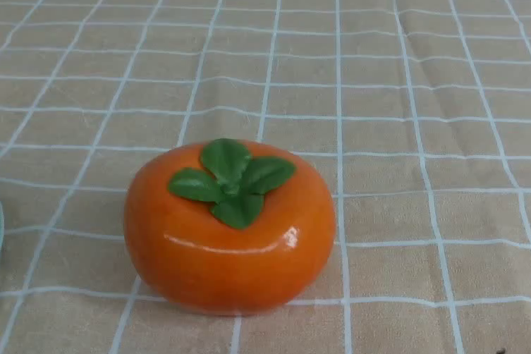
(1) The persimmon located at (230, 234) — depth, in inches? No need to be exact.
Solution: 10 in
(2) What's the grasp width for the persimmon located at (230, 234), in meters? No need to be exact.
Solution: 0.09 m
